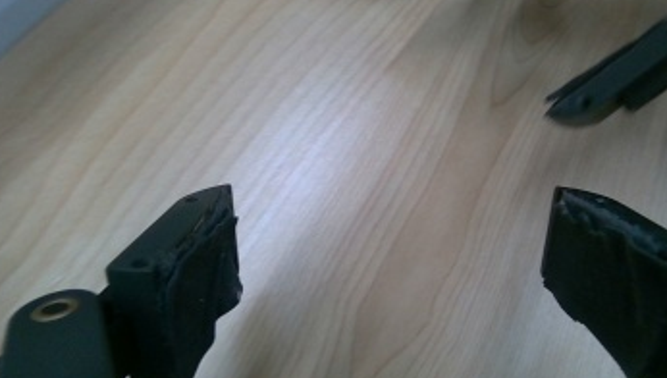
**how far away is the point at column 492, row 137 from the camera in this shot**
~6.7 in

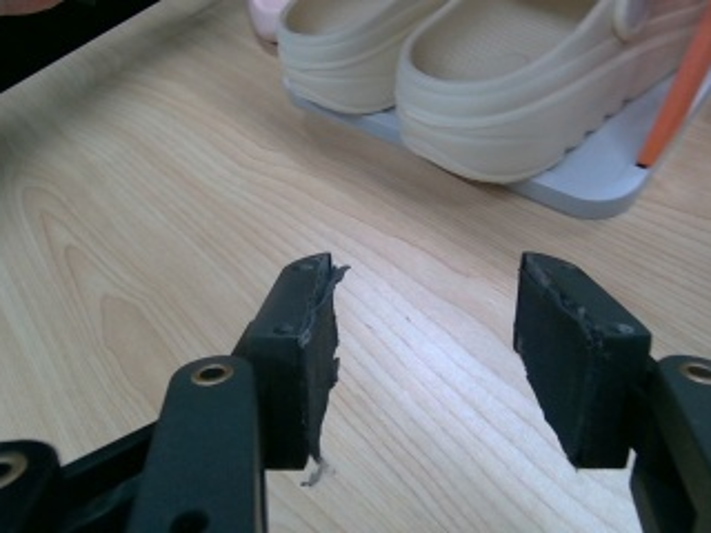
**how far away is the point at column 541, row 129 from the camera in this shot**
~8.1 in

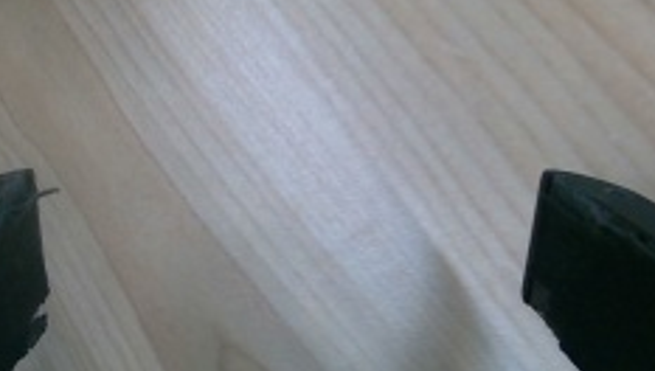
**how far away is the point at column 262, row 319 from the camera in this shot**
~4.8 in

